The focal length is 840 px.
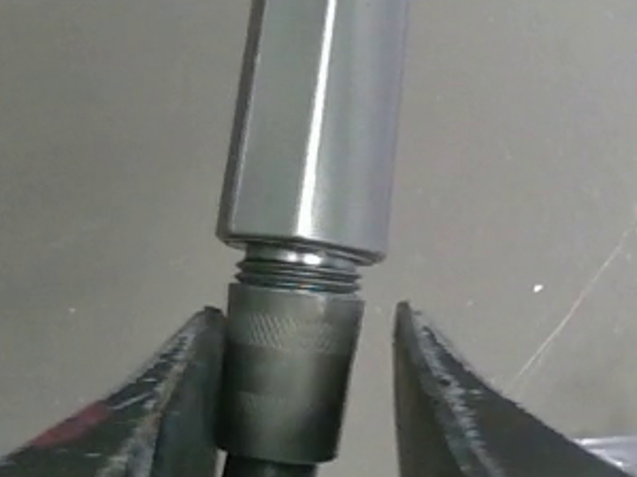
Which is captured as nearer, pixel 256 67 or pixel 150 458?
pixel 150 458

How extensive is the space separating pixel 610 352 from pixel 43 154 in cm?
31.6

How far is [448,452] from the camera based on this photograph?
8.7 cm

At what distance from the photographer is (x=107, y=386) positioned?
0.881 ft

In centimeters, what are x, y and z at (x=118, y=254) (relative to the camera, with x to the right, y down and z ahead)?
(-6.6, 0.5, 27.8)

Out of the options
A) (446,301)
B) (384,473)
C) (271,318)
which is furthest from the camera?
(446,301)

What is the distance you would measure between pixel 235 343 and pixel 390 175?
0.04 meters

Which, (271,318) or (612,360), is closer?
(271,318)

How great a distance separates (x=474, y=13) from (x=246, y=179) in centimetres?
31.8

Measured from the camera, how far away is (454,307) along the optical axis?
1.229 ft

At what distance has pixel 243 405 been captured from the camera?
129 mm

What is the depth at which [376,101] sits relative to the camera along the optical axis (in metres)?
0.13

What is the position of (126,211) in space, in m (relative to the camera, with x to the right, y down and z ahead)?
(-0.064, -0.009, 0.282)

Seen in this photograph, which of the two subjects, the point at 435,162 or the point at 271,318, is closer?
the point at 271,318

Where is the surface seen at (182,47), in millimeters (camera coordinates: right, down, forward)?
(-50, -70, 305)

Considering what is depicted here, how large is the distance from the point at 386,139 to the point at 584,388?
32.9cm

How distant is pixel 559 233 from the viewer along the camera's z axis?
0.43 metres

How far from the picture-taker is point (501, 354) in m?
0.39

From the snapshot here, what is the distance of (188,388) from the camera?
0.356 feet

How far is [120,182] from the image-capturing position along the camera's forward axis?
0.28 m

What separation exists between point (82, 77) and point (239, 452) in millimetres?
185

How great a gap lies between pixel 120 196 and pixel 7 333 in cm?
5.8

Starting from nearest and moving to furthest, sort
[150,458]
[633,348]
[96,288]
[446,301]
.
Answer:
[150,458]
[96,288]
[446,301]
[633,348]
